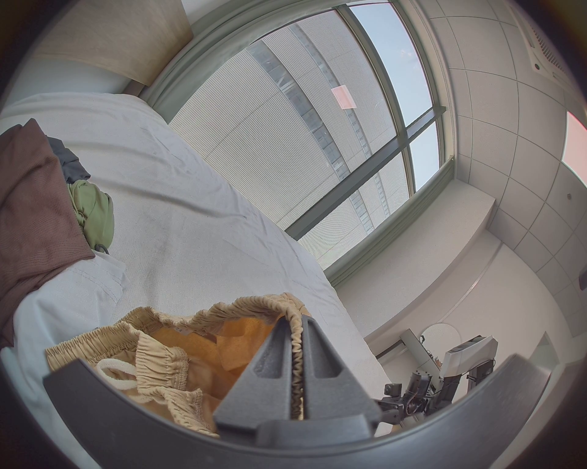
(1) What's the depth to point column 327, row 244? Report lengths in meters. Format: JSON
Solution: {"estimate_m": 1.742}
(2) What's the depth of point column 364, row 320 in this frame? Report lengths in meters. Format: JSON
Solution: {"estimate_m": 1.649}
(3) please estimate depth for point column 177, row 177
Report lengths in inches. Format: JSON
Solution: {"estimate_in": 17.7}
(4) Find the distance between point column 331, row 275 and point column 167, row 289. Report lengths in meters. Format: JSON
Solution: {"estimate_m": 1.815}
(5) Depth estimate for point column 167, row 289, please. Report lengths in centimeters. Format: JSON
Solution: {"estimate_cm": 21.2}
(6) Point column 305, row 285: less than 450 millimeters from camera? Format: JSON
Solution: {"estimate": false}
